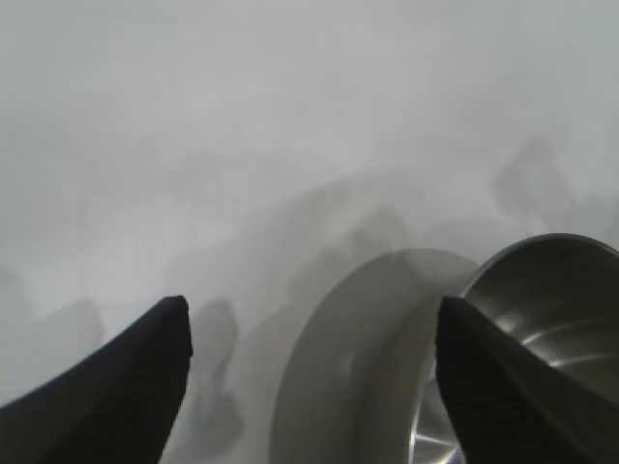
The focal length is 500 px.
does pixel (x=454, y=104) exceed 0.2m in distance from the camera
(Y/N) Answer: Y.
